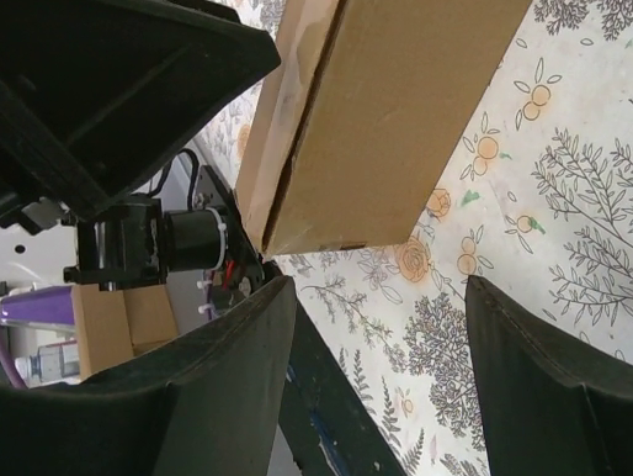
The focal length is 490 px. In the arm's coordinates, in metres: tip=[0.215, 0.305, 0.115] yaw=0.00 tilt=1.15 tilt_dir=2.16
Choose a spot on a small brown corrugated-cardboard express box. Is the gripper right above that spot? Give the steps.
Small brown corrugated-cardboard express box: pixel (402, 19)
Going straight down, the gripper lands at: (562, 267)
Gap right in the image ≈ -0.021 m
Gap up in the image ≈ 0.096 m
Image right, in the arm's axes = (cos(yaw), sin(yaw)) = (cos(0.00), sin(0.00)) = (1.000, 0.000)
Image up, in the arm's axes = (-sin(yaw), cos(yaw)) = (0.000, 1.000)
Move = gap right · image right + gap up · image up = -0.021 · (1.000, 0.000) + 0.096 · (0.000, 1.000) = (-0.021, 0.096) m
New position = tip + move = (0.215, 0.305) + (-0.021, 0.096) = (0.194, 0.401) m
Length of the move = √((-0.021)² + 0.096²) = 0.098 m
Lined up (within 0.02 m)? 0.098 ≥ 0.02, so no
